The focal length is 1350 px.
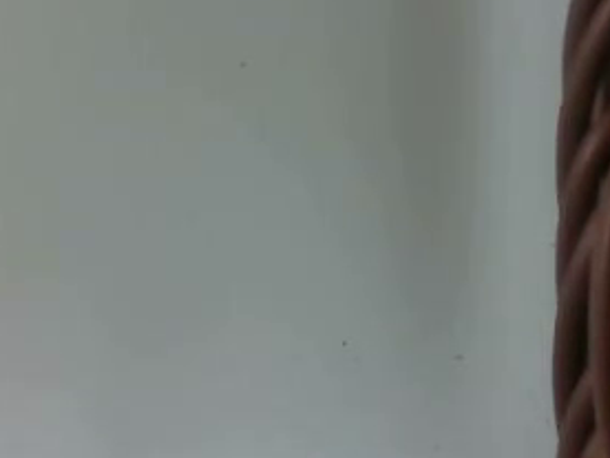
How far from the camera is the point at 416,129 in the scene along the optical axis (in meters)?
0.344

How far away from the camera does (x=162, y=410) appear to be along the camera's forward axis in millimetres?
318

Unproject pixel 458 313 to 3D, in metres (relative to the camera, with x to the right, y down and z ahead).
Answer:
(0.040, 0.022, 0.357)

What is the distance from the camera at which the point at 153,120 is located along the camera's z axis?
0.308 metres

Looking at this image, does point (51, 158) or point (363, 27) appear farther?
point (363, 27)

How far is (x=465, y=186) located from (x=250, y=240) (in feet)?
0.208

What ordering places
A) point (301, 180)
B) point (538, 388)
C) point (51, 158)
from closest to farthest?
point (51, 158)
point (301, 180)
point (538, 388)

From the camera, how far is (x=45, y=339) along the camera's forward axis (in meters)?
0.301

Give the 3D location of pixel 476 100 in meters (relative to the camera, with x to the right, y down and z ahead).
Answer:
(0.044, -0.033, 0.352)

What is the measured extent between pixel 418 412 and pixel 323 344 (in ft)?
0.115

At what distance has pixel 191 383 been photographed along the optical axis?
0.320 metres

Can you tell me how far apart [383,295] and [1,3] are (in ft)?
0.397

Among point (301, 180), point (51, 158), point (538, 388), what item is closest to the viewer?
point (51, 158)

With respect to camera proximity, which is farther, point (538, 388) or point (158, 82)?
point (538, 388)

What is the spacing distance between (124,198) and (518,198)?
112 millimetres

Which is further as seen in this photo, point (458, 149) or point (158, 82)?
point (458, 149)

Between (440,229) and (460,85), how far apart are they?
0.122ft

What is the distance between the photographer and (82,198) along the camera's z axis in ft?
0.990

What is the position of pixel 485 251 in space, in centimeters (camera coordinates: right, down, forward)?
(4.7, 0.6, 35.8)

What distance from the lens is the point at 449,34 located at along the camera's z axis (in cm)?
34.5

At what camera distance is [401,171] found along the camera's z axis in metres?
0.343

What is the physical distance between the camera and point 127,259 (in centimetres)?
30.9

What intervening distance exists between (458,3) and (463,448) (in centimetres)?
11.6
